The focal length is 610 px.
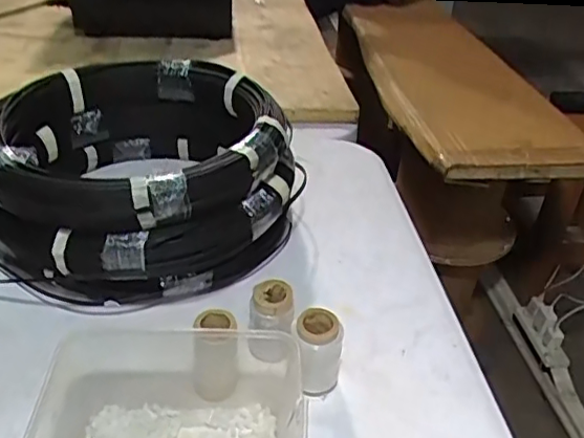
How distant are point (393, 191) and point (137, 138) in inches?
12.57

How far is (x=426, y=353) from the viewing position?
534mm

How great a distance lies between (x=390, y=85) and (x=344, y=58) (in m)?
0.83

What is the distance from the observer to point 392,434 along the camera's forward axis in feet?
1.53

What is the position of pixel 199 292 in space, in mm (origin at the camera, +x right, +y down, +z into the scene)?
(-87, 70, 573)

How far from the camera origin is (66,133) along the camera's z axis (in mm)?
698

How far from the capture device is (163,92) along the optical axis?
0.73 meters

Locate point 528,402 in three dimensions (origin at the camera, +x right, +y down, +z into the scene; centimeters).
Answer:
(53.5, 41.5, 138.4)

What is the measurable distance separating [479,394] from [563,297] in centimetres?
111.2

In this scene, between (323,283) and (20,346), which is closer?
(20,346)

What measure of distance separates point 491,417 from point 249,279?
0.816 ft

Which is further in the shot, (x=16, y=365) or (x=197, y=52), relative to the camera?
(x=197, y=52)

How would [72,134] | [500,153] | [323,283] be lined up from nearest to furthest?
[323,283] < [72,134] < [500,153]

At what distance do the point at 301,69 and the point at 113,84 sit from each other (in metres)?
0.39

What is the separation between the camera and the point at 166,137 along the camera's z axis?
0.76 meters

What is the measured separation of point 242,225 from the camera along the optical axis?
1.817ft

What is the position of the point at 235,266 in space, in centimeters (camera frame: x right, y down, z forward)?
(-5.3, 4.5, 57.5)

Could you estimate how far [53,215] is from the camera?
0.51 m

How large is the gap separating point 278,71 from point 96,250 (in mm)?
580

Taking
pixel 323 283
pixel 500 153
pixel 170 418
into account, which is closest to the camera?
pixel 170 418

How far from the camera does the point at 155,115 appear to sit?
74.4 cm

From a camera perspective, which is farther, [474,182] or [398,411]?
[474,182]

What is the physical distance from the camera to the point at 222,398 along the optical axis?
0.48m
